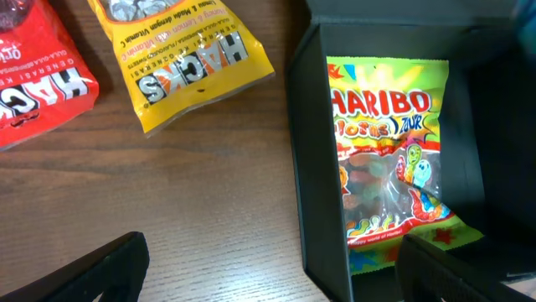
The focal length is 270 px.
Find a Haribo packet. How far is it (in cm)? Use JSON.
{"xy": [388, 89], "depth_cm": 23.9}
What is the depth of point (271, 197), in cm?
23.6
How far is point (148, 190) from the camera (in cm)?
21.8
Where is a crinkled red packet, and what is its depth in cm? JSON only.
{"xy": [48, 86], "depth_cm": 18.6}
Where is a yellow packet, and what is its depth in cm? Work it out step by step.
Position in the image: (190, 54)
Endpoints: (119, 66), (234, 15)
Span in pixels = √((234 - 119)² + (66 - 15)²) = 126 px
Physical span ≈ 9.6 cm
Distance from the camera = focal length × physical span / span in pixels = 270 × 9.6 / 126 = 20.6 cm
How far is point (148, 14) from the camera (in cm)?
20.1
